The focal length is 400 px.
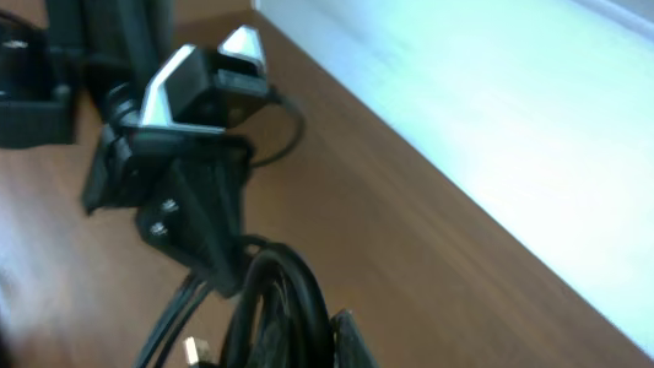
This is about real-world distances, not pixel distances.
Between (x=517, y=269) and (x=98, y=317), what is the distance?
0.64m

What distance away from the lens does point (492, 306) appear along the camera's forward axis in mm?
615

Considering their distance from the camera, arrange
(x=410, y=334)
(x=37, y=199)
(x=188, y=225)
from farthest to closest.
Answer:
(x=37, y=199) > (x=410, y=334) > (x=188, y=225)

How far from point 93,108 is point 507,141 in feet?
1.97

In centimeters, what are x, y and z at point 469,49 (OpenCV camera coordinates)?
(22.9, -21.6, 64.6)

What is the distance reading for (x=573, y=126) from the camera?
0.57 m

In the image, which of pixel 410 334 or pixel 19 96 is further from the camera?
pixel 410 334

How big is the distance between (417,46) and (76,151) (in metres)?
0.63

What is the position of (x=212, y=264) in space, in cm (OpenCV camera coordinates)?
(-6.6, 4.7, 22.9)

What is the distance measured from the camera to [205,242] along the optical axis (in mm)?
231

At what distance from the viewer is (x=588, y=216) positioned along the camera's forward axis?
59.9 centimetres

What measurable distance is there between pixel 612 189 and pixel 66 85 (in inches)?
25.48

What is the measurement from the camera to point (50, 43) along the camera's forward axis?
0.814 ft

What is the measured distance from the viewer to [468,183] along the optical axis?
0.76 metres

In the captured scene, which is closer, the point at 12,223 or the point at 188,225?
the point at 188,225

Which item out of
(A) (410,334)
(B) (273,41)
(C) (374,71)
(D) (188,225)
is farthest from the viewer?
(B) (273,41)

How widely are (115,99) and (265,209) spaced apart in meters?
0.42

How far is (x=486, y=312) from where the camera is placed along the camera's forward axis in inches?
23.92

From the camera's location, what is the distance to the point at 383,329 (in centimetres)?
56.4

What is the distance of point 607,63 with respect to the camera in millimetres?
503

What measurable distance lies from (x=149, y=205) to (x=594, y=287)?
682 mm

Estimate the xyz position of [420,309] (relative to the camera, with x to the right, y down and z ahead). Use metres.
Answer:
(0.139, 0.188, 0.593)

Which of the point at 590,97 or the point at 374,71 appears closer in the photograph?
the point at 590,97
